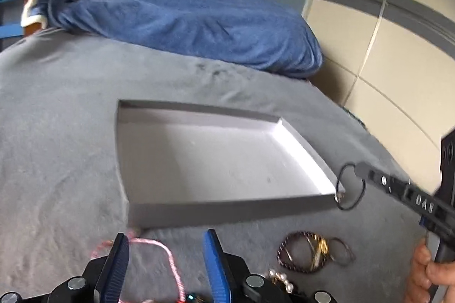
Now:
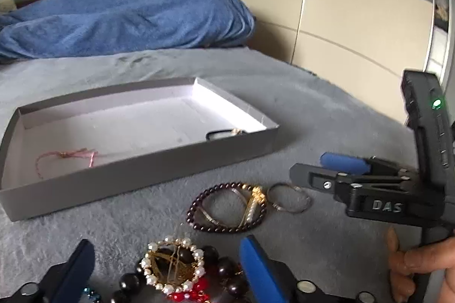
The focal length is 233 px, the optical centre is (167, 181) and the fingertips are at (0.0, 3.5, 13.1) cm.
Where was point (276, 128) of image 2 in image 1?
[344, 192]
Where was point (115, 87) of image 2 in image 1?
[212, 108]
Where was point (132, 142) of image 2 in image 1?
[231, 172]
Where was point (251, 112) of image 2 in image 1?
[325, 170]
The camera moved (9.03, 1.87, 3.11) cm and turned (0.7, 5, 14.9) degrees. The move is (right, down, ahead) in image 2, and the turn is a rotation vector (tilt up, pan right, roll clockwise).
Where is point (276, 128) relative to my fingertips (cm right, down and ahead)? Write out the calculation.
In image 1: (344, 192)
Lens distortion: too large to triangulate
Depth by eye ≈ 23.9 cm
Right of the camera ≈ 12.3 cm
Down from the camera ≈ -6.0 cm
From the fingertips = (right, down, depth) - fingertips = (12.3, -6.0, 23.9) - (0.0, 3.5, 13.1) = (12.3, -9.5, 10.8) cm
Would the fingertips close on that exact spot? no
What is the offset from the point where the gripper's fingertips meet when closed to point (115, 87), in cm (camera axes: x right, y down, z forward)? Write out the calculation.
In image 1: (212, 108)
Lens distortion: too large to triangulate
Depth by eye ≈ 32.0 cm
Right of the camera ≈ -7.7 cm
Down from the camera ≈ -13.9 cm
From the fingertips = (right, down, depth) - fingertips = (-7.7, -13.9, 32.0) - (0.0, 3.5, 13.1) = (-7.7, -17.4, 18.9) cm
Would the fingertips close on that exact spot? no
